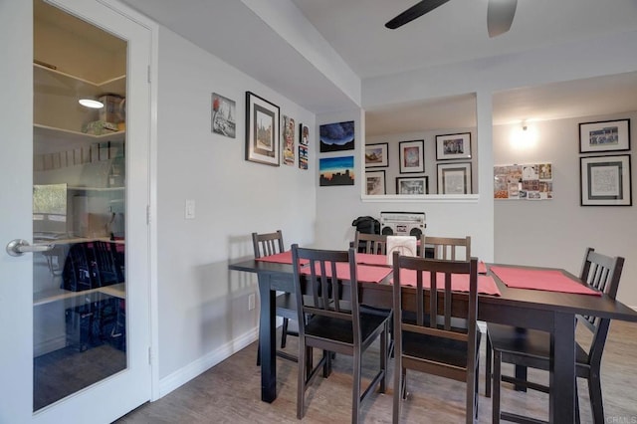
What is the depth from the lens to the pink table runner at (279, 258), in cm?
218.0
